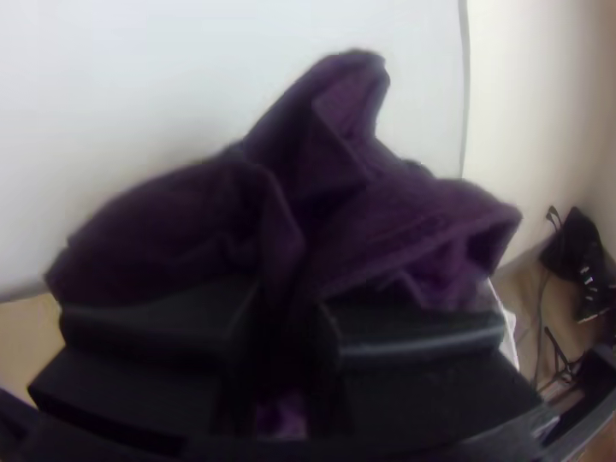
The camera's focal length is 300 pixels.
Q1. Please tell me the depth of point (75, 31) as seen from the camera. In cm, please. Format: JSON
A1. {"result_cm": 23.2}

